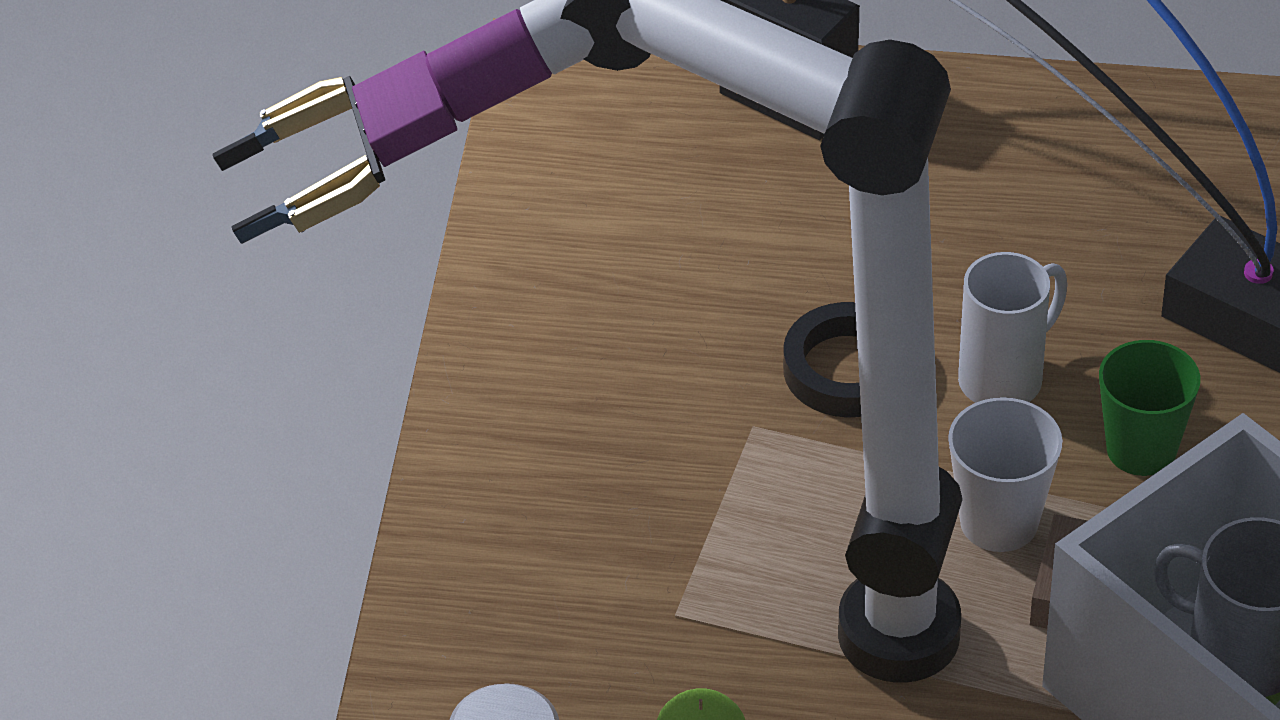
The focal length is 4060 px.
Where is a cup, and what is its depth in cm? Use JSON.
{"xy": [1003, 470], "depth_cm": 325.8}
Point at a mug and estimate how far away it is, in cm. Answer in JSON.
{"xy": [1007, 325], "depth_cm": 327.0}
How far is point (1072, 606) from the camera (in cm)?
304.4
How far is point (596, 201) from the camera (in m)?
3.52
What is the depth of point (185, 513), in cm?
444.8
